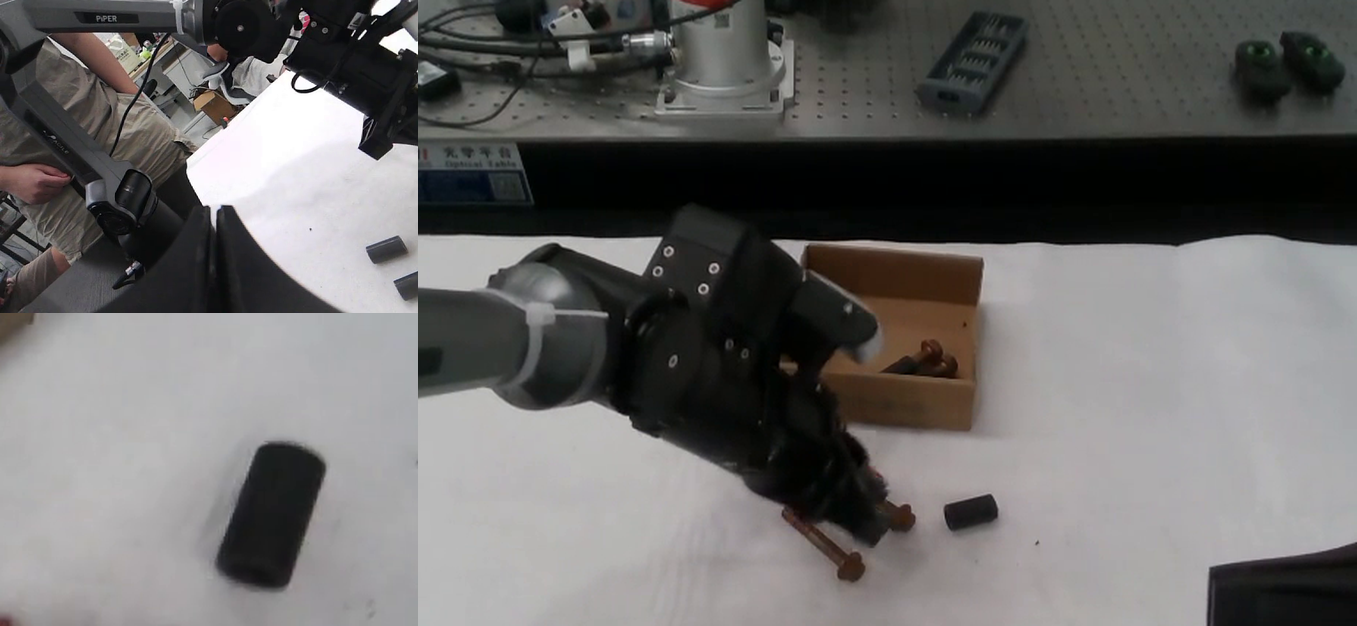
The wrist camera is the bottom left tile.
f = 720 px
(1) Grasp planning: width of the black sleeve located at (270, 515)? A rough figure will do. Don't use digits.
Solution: two centimetres
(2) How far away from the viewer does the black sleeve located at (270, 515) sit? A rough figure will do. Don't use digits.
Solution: seventeen centimetres
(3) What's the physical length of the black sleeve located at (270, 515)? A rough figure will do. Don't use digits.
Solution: four centimetres
